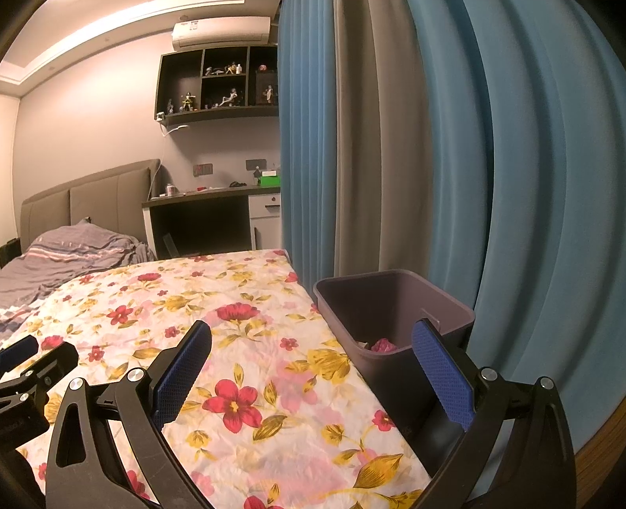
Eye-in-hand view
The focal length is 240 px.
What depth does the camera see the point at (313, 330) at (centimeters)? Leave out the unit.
39.2

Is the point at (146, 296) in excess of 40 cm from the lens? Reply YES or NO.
YES

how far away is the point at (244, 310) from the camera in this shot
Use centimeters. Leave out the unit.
44.5

